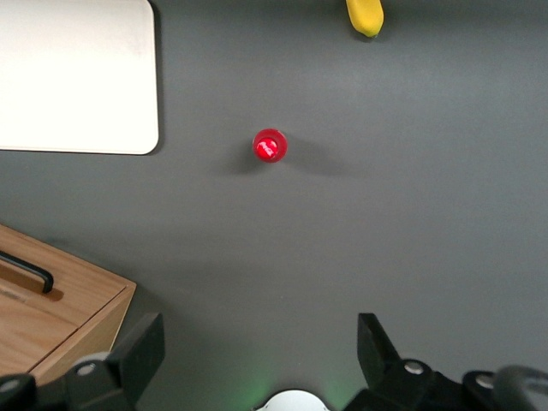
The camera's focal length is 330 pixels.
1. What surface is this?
It's a plain, smooth grey surface.
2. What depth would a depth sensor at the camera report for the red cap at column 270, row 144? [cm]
The z-distance from the camera to the red cap at column 270, row 144 is 46.8 cm.
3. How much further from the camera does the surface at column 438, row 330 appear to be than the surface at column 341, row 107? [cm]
The surface at column 438, row 330 is farther from the camera than the surface at column 341, row 107 by 9.5 cm.
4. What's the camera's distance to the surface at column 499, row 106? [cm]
The camera sees the surface at column 499, row 106 at a depth of 58.5 cm.
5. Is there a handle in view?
Yes, a black one.
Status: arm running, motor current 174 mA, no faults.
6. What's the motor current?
174 mA
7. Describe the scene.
A small round red object sits on a grey surface, with a white rounded-corner panel at the upper left and part of a yellow object at the top. A wooden box or drawer with a black handle is at the lower left. Black gripper parts and a white rounded object show along the bottom edge.
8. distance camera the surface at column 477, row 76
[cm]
Relative to the camera, the surface at column 477, row 76 sits at a depth of 57.4 cm.
